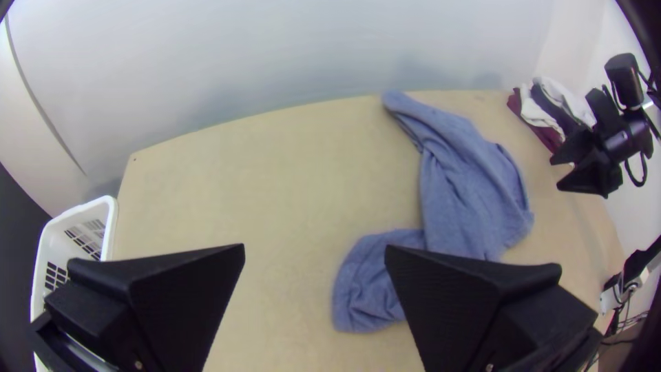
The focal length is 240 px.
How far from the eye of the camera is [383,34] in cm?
48.6

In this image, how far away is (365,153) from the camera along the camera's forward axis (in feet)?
1.274

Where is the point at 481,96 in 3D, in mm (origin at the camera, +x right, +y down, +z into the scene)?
(474, -265, 509)

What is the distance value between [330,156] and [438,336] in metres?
0.343

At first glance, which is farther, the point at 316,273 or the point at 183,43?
the point at 183,43

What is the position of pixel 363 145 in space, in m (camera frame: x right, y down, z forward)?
(0.087, -0.079, 0.401)

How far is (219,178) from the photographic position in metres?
0.374

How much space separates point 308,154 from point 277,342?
0.937 ft

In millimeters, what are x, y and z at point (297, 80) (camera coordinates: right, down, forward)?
(-41, -277, 550)

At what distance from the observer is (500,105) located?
48.9 centimetres

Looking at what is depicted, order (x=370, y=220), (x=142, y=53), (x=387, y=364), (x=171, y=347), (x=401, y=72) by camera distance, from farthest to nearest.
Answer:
(x=401, y=72), (x=142, y=53), (x=370, y=220), (x=387, y=364), (x=171, y=347)

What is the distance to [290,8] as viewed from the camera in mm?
400

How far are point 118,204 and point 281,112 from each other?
39.0cm

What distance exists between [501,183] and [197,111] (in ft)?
2.247

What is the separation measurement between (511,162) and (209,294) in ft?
1.703

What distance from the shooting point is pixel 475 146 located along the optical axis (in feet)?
1.120

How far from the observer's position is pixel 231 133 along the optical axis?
437mm

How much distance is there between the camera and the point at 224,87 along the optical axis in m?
0.514

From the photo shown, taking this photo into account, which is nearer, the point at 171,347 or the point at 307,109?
the point at 171,347

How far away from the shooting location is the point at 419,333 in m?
0.073

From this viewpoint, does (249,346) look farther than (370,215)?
No

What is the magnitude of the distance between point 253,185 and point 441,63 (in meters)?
0.654

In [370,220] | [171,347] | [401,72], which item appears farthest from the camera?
[401,72]
